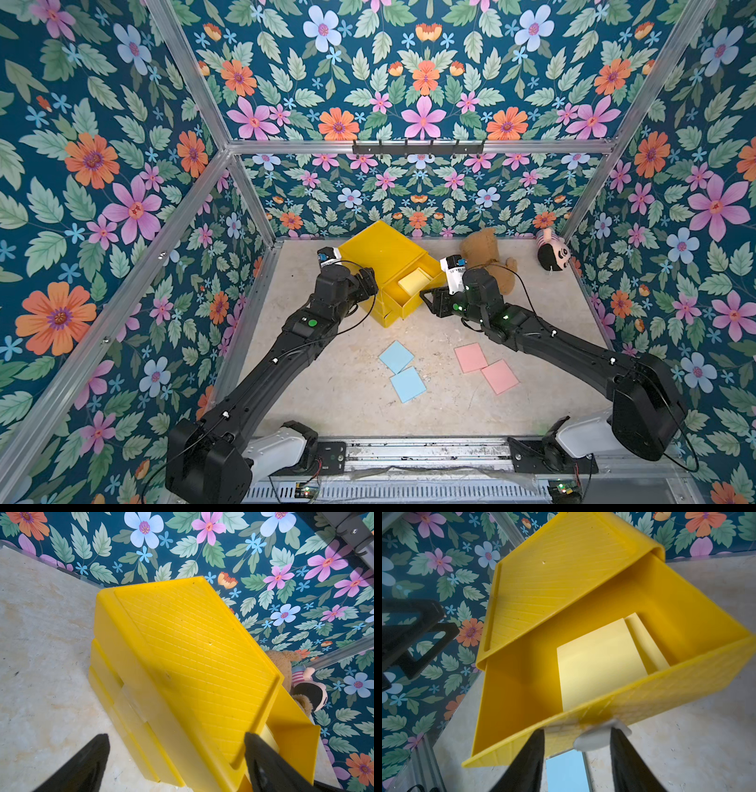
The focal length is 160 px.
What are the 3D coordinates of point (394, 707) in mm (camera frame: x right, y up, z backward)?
(-530, -159, -493)

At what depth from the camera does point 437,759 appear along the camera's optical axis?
18.80 inches

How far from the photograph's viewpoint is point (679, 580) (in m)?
0.105

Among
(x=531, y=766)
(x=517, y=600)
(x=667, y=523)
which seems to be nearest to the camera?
(x=531, y=766)

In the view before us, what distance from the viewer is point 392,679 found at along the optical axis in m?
0.473

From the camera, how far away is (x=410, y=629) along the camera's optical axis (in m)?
0.114

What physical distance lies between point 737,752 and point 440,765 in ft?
2.157

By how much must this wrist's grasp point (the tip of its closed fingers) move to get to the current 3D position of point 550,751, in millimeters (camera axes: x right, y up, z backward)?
(-19, -32, -42)

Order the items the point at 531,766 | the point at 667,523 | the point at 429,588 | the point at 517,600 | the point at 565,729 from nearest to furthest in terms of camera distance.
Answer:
the point at 531,766 → the point at 565,729 → the point at 517,600 → the point at 667,523 → the point at 429,588

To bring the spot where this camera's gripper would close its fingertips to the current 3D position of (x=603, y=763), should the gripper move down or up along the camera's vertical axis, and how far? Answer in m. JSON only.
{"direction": "down", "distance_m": 0.122}

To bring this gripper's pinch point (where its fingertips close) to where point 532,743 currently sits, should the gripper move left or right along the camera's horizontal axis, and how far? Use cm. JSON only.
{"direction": "left", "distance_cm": 2.2}

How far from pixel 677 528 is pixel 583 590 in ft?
1.254

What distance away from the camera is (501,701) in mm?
162

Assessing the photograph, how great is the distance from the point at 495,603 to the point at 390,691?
0.543m

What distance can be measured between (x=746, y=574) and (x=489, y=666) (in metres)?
0.455

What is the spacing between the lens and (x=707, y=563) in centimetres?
33.0

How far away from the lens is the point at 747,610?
0.254m

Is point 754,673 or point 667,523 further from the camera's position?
point 667,523

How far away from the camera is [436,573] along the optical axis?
48.7 centimetres

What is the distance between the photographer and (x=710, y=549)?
343mm

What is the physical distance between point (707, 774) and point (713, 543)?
0.417m

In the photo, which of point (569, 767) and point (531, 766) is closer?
point (531, 766)

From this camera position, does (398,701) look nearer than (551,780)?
No

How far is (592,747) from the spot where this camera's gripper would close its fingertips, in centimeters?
2.0

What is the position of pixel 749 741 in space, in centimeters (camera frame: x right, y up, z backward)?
(22.5, -10.5, -19.2)

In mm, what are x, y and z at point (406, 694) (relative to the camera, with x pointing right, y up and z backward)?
(-509, -123, -503)

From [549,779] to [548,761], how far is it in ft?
0.081
